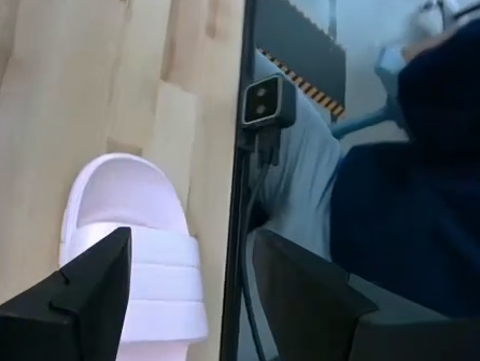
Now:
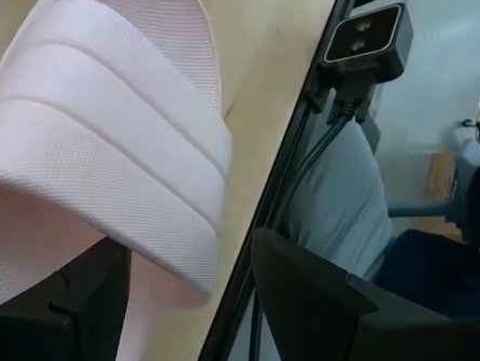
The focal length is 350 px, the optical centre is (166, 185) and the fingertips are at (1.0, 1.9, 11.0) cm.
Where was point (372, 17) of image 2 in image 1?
[265, 85]
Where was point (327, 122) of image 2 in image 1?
[258, 165]
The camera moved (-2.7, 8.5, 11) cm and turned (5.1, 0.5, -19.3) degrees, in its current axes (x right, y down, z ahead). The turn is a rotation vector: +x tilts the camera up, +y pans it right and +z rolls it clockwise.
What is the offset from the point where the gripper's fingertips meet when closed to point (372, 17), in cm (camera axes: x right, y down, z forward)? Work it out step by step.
In image 1: (265, 85)
Lens distortion: small
Without the rotation = (265, 85) rotated by (-5.1, -0.5, 19.3) degrees = (282, 154)
Disparity in y = 154 − 17 = 137 px
Pixels from centre = 154 − 185 = -31 px
Depth = (focal length × move down − pixels from centre × move ahead) / disparity = (350 × 8.5 − (-31) × 11) / 137 = (2975 − (-341)) / 137 = 3316 / 137 = 24.2 cm
Right of the camera ≈ 14.4 cm
Down from the camera ≈ -11.7 cm
From the fingertips = (right, down, depth) − fingertips = (14.4, -11.7, 24.2) − (1.0, 1.9, 11.0) = (13.4, -13.6, 13.2) cm
Would the fingertips close on that exact spot? no
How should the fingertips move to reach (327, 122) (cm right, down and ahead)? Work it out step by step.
In image 1: (258, 165)
Lens distortion: small
Without the rotation = (258, 165) rotated by (-5.1, -0.5, 19.3) degrees = (251, 227)
Disparity in y = 227 − 122 = 105 px
Pixels from centre = 227 − 185 = 42 px
Depth = (focal length × move down − pixels from centre × move ahead) / disparity = (350 × 8.5 − 42 × 11) / 105 = (2975 − 462) / 105 = 2513 / 105 = 23.9 cm
Right of the camera = (x − centre x) × depth / focal length = (327 − 166) × 23.9 / 350 = 11.0 cm
Down from the camera = (y − centre y) × depth / focal length = (122 − 185) × 23.9 / 350 = -4.3 cm
From the fingertips = (right, down, depth) − fingertips = (11.0, -4.3, 23.9) − (1.0, 1.9, 11.0) = (10.0, -6.2, 12.9) cm
Would the fingertips close on that exact spot? no
